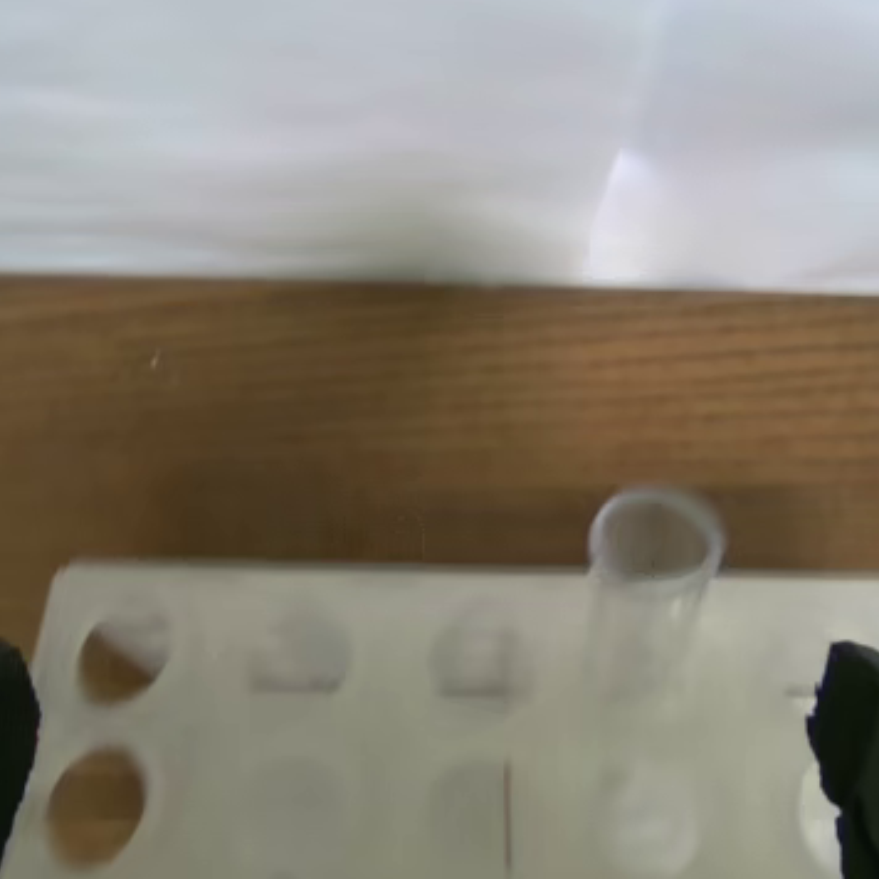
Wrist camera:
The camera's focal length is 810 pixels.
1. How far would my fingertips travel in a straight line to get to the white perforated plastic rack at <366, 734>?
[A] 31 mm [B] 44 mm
[B] 44 mm
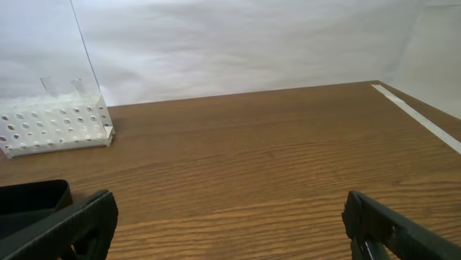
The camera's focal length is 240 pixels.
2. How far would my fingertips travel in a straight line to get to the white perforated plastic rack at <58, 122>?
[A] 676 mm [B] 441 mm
[B] 441 mm
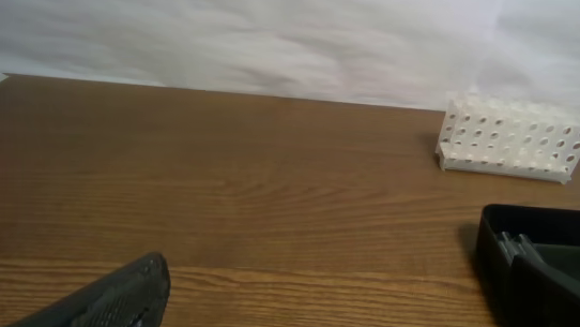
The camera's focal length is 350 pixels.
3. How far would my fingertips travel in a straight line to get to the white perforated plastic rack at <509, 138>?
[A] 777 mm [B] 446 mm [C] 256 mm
[B] 446 mm
